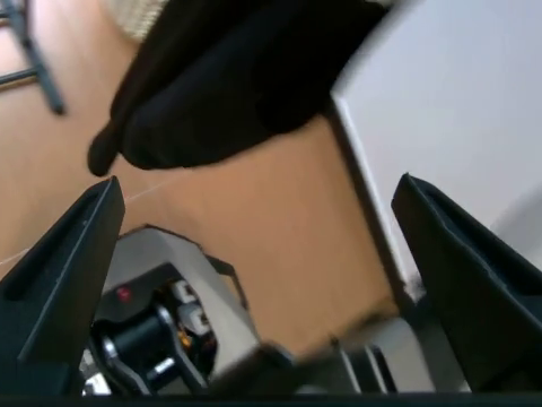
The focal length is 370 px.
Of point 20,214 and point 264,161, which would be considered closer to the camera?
point 20,214

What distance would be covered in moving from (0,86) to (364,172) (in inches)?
50.05

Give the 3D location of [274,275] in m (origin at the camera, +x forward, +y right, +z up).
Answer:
(1.321, 0.009, -0.255)

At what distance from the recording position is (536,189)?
109.9cm

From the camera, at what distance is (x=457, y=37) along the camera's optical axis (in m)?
1.046

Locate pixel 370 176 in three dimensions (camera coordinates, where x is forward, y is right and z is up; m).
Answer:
(1.541, 0.399, 0.110)

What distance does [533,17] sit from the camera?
90.9 cm

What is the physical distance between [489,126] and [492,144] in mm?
55

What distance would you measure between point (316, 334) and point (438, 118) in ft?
2.850

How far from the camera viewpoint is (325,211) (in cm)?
147.0

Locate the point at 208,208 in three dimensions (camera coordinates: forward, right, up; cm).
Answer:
(118.7, -20.8, -1.5)

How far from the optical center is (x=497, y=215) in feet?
4.022

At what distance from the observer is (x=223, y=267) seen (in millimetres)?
1030

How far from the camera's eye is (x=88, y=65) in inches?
38.75

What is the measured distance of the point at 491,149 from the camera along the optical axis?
113.2cm

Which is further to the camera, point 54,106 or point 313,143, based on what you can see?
point 313,143

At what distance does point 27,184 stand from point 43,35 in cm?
40.4

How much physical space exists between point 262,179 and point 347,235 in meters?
0.457

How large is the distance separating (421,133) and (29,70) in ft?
3.915

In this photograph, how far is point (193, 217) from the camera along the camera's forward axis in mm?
1155

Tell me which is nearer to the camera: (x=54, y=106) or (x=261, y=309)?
(x=54, y=106)
